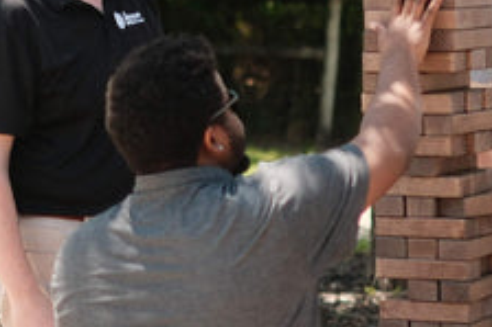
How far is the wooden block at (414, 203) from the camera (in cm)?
367.8
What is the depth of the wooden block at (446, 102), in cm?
366.0
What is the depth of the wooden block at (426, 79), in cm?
366.8
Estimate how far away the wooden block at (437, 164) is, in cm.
368.2
